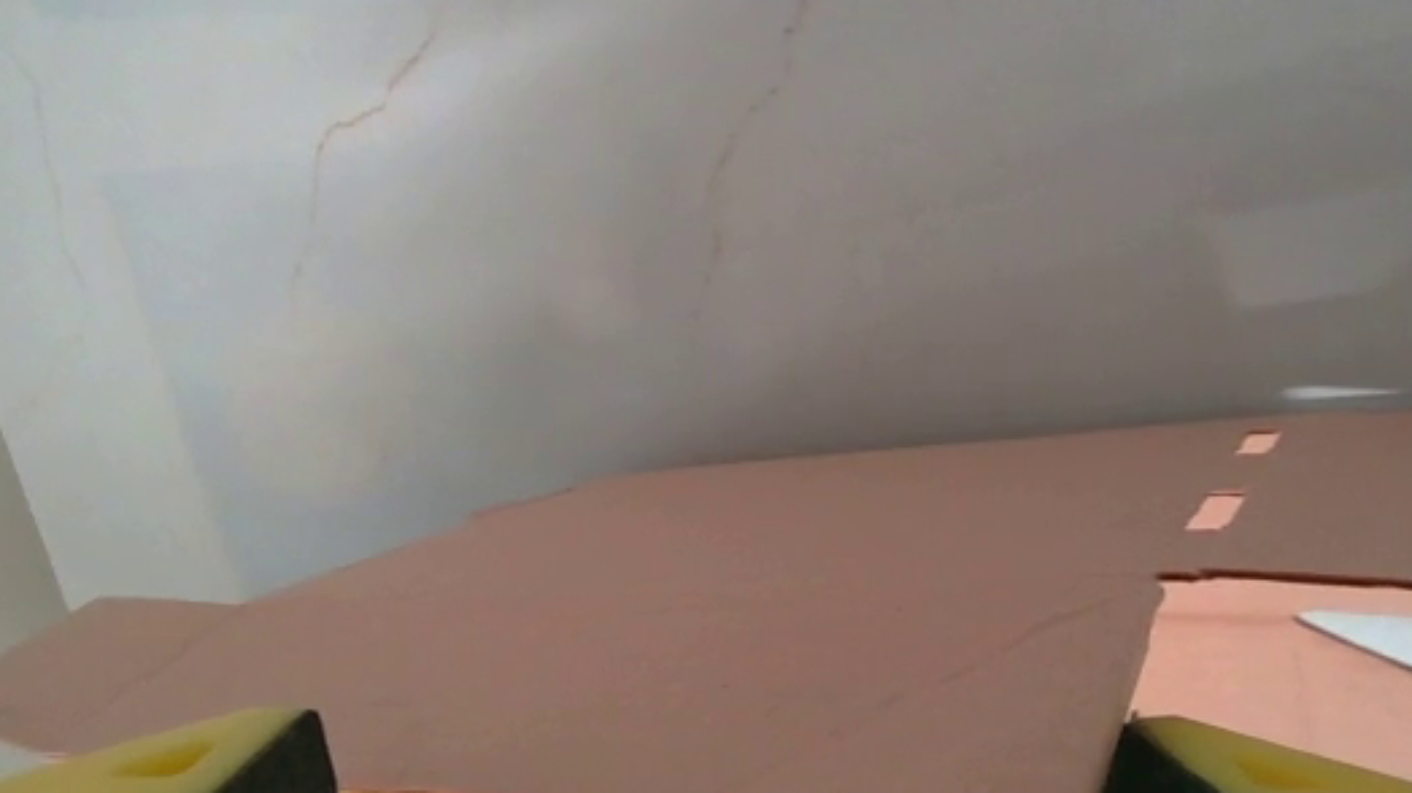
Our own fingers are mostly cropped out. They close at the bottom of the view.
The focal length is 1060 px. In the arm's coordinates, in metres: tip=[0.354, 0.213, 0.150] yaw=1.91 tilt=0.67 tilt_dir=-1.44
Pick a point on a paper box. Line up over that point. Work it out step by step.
Paper box: pixel (657, 632)
Where the gripper would land: (740, 745)
Error right in the picture ≈ -0.034 m
Error up in the picture ≈ -0.016 m (measured in the arm's xy plane; from this camera angle, the point appears above the landing spot)
Picture right, in the arm's axes = (cos(yaw), sin(yaw)) = (cos(1.91), sin(1.91)) = (-0.333, 0.943)
Picture up, in the arm's axes = (-sin(yaw), cos(yaw)) = (-0.943, -0.333)
Move = error right × picture right + error up × picture up = -0.034 × (-0.333, 0.943) + (-0.016) × (-0.943, -0.333) = (0.026, -0.027) m
Goal = tip + move = (0.354, 0.213) + (0.026, -0.027) = (0.380, 0.186) m
Length of the move = √(0.026² + (-0.027)²) = 0.037 m
Lined up already (within 0.02 m)? 0.037 ≥ 0.02, so no
